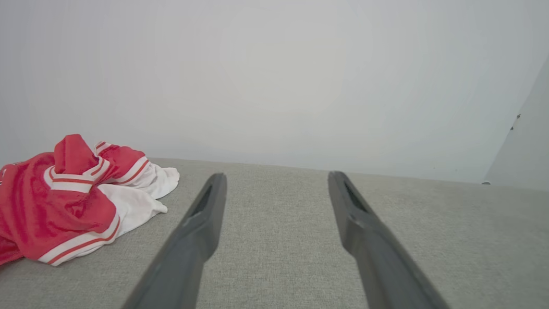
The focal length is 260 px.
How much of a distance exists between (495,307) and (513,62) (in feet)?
1.905

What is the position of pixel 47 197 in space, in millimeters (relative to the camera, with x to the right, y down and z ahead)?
(-240, 46, 267)

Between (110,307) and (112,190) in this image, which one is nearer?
(110,307)

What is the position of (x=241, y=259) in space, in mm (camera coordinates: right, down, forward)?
(-35, 111, 274)

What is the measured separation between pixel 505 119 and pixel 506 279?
531mm

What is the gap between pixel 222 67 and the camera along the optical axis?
523 mm

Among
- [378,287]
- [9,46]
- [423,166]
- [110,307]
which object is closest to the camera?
[378,287]

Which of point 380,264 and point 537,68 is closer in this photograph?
point 380,264

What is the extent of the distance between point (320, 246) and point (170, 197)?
217 mm

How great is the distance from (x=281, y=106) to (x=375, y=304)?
1.717ft

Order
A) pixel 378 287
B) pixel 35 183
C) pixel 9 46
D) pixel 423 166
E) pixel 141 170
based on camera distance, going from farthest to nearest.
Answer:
1. pixel 423 166
2. pixel 9 46
3. pixel 141 170
4. pixel 35 183
5. pixel 378 287

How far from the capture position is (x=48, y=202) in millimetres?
262

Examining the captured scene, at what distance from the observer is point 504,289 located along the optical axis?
25.4cm

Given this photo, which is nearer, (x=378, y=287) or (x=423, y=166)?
(x=378, y=287)

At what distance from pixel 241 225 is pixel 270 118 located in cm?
31.3

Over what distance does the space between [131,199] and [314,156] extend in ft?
1.376

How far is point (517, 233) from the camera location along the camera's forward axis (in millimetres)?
329

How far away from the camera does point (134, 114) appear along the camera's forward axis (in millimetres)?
566

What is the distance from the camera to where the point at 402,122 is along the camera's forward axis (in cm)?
60.0

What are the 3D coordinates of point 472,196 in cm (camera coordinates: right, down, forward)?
(32.5, 7.0, 40.9)

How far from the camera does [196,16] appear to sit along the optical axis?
0.472 m

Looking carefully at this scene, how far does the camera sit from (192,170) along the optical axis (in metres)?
0.443

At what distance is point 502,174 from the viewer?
0.690 meters
